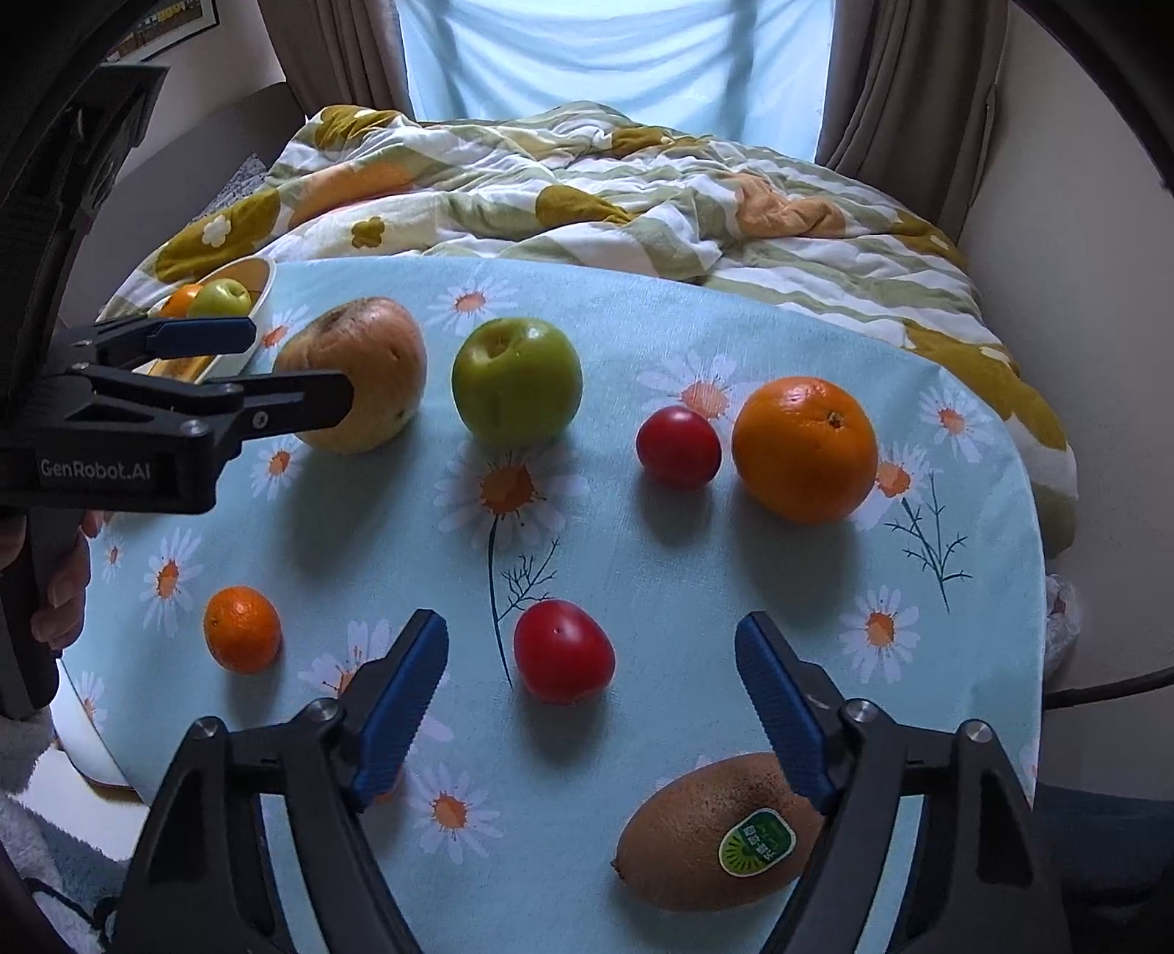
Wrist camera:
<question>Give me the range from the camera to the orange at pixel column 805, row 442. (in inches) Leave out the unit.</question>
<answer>5.5</answer>
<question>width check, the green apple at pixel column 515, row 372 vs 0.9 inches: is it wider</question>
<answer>Yes</answer>
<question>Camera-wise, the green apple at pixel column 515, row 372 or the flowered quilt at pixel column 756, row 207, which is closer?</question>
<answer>green apple</answer>
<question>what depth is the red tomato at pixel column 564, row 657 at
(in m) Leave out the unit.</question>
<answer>0.128</answer>
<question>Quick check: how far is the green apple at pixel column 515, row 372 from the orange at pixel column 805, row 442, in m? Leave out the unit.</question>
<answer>0.103</answer>
